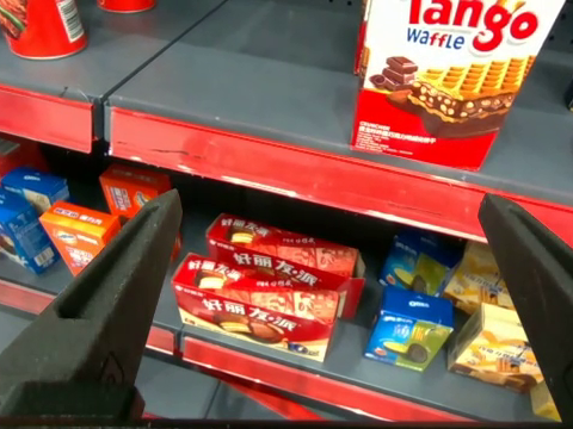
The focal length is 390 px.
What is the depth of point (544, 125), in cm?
34.8
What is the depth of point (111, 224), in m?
0.527
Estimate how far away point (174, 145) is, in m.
0.307
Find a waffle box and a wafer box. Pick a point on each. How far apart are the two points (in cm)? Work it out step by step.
Waffle box: at (454, 48), depth ≈ 22.9 cm
Wafer box: at (310, 261), depth ≈ 59.1 cm
Difference in the image plane ≈ 18.7 cm
Depth difference = 59.1 - 22.9 = 36.2 cm
Straight-line distance = sqrt(difference in the image plane^2 + depth difference^2) = sqrt(18.7^2 + 36.2^2) = 40.7 cm
